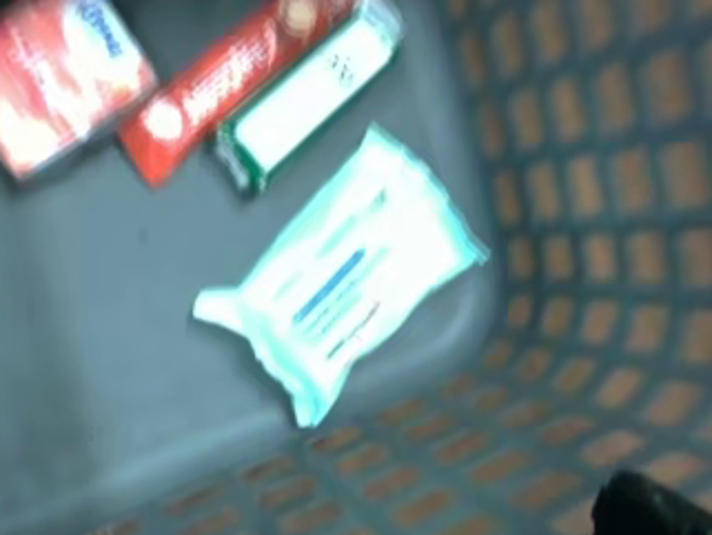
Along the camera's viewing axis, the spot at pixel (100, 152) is 0.300 m out.
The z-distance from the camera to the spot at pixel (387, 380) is 0.365 m.
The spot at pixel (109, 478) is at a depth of 0.306 m.
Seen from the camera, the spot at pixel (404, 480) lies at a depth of 0.289 m.
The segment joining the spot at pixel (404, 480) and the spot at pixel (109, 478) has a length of 0.128 m.
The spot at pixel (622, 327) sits 0.331 m from the camera.
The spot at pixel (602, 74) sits 0.309 m from the camera.
